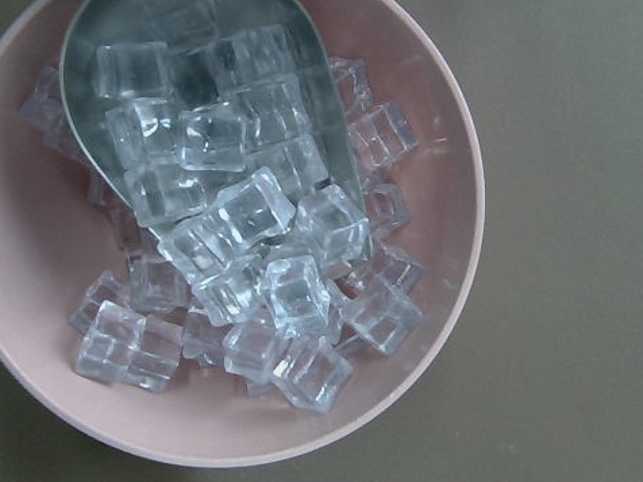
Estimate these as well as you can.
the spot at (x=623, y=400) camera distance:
0.359 m
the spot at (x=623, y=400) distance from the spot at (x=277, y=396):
0.205 m
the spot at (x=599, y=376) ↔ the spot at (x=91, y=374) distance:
0.269 m
